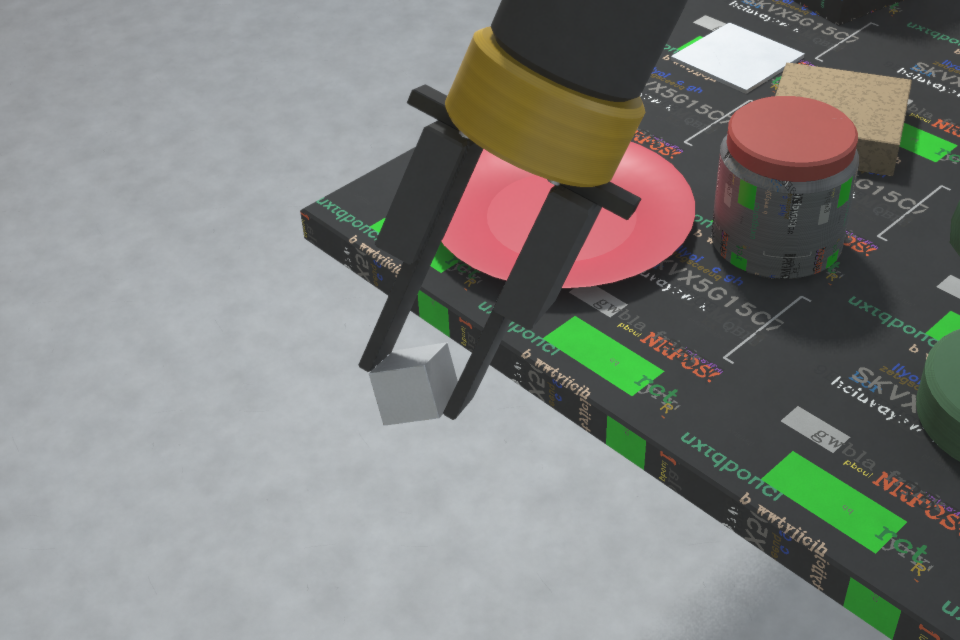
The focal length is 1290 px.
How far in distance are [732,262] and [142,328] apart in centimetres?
136.8

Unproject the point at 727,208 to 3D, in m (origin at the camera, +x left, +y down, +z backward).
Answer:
(-0.164, -0.074, -0.852)

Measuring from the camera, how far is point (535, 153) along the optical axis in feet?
1.382

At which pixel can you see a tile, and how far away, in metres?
(737, 57), 1.080 metres

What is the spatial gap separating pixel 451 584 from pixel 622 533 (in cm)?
23.8

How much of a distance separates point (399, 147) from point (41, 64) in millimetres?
838

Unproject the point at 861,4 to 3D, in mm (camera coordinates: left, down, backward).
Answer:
(-333, -275, -1122)

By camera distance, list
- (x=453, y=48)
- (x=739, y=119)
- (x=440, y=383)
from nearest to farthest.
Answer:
(x=440, y=383)
(x=739, y=119)
(x=453, y=48)

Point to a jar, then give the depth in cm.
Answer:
[785,187], 81.4 cm

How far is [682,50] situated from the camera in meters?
1.091

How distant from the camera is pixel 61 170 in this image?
7.817 feet

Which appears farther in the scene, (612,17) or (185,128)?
(185,128)

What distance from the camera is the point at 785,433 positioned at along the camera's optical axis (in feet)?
2.497

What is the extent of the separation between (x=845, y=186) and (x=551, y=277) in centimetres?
43.6

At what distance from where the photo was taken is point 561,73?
414mm

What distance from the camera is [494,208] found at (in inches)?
36.67

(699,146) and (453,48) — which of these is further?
(453,48)

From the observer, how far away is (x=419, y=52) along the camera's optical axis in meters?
2.665

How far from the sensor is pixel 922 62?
107.1 cm
